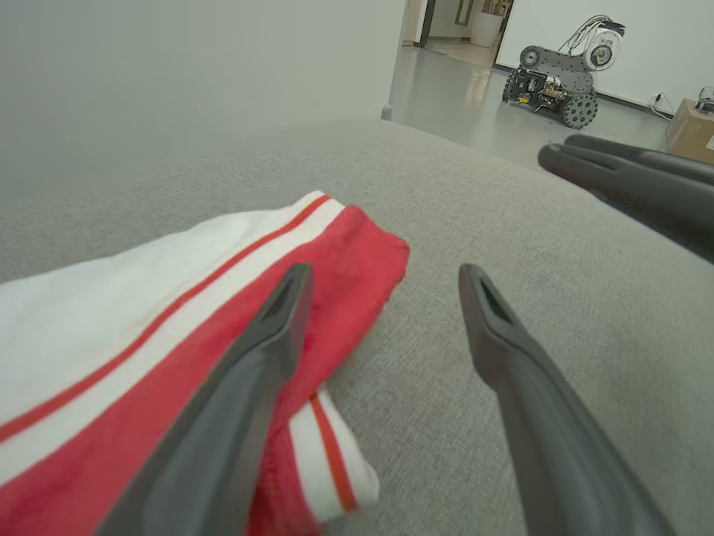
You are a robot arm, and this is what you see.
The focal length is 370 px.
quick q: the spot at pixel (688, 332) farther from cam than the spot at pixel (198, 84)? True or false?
False.

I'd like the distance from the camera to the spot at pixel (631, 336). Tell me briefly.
I'd say 9.3 in.

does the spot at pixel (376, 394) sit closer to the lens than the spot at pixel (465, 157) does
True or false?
True.

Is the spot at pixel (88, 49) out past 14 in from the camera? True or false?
True.

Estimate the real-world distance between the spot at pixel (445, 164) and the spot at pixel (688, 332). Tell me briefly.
Close to 11.2 in.

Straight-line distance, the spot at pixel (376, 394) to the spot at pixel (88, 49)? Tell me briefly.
Somewhere around 22.4 in.

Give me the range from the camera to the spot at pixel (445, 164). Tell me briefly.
Looks like 17.0 in.

